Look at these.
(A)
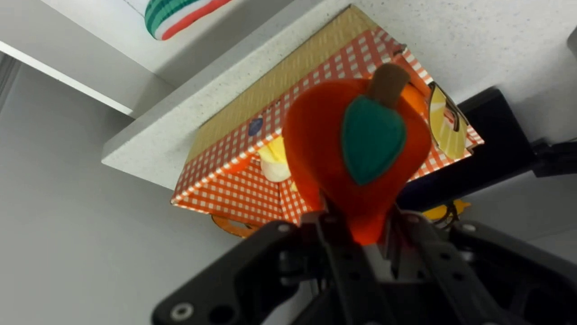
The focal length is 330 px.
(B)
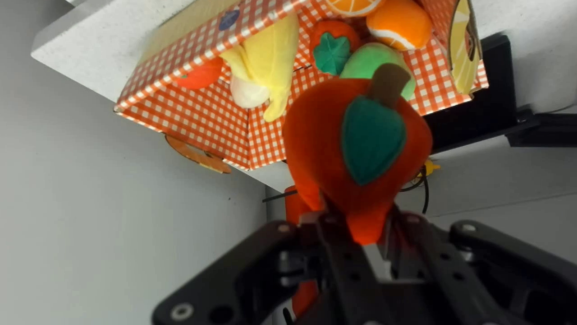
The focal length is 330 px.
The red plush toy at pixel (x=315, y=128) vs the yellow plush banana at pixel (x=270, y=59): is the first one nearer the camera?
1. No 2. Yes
2
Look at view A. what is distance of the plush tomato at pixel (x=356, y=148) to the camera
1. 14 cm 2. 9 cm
1
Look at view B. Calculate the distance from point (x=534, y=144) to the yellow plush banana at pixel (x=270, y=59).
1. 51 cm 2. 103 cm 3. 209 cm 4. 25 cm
1
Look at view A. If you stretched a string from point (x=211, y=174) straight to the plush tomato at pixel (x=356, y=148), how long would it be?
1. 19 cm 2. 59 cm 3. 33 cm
1
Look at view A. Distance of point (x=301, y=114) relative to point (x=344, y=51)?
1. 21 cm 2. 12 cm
2
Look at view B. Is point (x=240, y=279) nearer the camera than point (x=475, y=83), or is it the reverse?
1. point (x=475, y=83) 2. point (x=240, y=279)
2
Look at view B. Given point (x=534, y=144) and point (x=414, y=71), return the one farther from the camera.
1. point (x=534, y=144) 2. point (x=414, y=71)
1
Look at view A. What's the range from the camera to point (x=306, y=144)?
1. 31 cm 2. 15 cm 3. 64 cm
2
